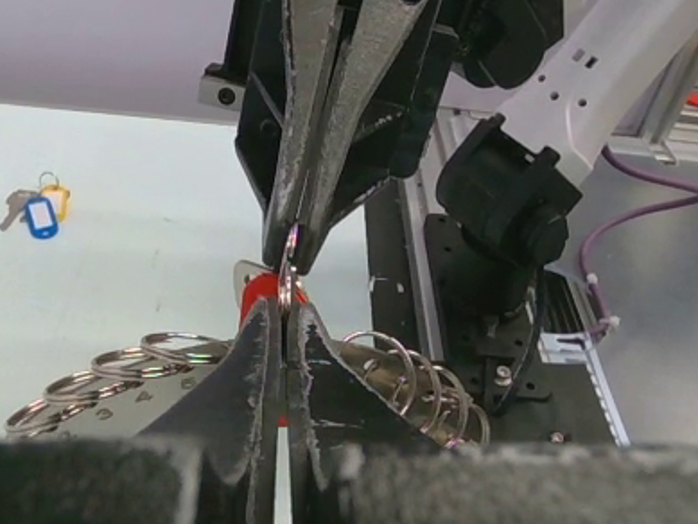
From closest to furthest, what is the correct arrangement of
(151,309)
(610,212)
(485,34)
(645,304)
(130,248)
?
(485,34) → (151,309) → (130,248) → (645,304) → (610,212)

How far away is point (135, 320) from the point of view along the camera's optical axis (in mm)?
511

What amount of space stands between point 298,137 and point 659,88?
0.720m

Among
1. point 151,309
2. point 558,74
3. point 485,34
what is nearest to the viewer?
point 485,34

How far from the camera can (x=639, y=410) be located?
51.9 centimetres

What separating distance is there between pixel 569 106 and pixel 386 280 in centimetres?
20.7

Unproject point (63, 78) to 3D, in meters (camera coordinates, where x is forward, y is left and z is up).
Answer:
(0.776, 0.329, 0.213)

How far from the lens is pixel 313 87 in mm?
177

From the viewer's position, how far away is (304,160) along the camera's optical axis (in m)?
0.172

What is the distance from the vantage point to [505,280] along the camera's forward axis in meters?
0.530

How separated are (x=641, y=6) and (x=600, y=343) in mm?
253

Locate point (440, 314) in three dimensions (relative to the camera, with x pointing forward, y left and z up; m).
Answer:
(0.546, -0.069, -0.040)

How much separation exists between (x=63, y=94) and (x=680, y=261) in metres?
0.676

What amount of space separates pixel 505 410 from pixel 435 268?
5.23 inches

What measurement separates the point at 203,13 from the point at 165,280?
1.117 feet

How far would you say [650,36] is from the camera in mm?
442

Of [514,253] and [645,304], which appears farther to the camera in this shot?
[645,304]

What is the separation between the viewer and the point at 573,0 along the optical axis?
35.2cm

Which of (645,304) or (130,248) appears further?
(645,304)

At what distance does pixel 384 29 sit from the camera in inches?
7.18

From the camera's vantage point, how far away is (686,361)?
0.562 meters

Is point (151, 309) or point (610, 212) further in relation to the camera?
point (610, 212)

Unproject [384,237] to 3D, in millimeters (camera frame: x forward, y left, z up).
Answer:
(633, -31, 22)
